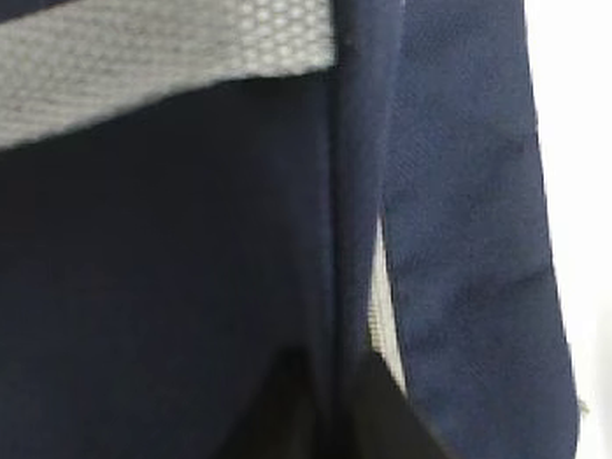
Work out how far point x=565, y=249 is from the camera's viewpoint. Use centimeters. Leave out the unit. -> 52.6
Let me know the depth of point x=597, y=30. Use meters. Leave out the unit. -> 0.532
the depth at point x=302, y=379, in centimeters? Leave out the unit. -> 10.7
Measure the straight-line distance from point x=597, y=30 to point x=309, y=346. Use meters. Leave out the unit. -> 0.467
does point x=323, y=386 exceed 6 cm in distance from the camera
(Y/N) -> Y
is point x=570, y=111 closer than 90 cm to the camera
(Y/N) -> Y
